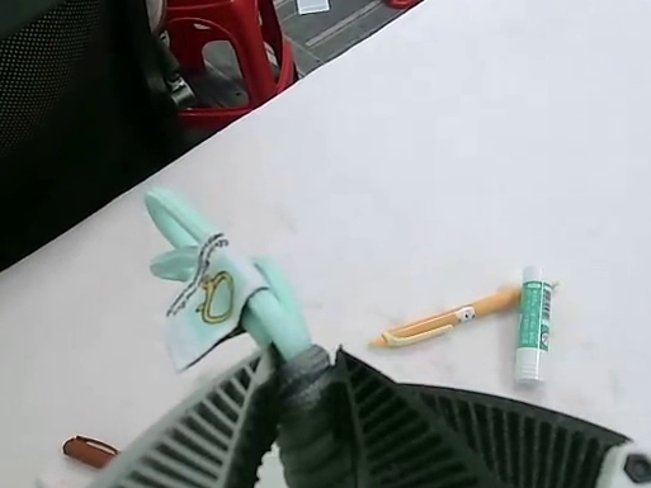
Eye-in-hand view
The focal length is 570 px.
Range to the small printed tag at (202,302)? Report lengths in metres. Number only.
0.146
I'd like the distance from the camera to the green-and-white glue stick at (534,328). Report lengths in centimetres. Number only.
39.5
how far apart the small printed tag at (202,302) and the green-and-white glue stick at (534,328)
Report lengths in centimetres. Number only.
30.8
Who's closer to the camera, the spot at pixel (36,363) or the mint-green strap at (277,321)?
mint-green strap at (277,321)
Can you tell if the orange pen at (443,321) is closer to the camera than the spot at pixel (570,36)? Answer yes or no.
yes
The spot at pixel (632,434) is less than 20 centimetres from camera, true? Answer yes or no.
no
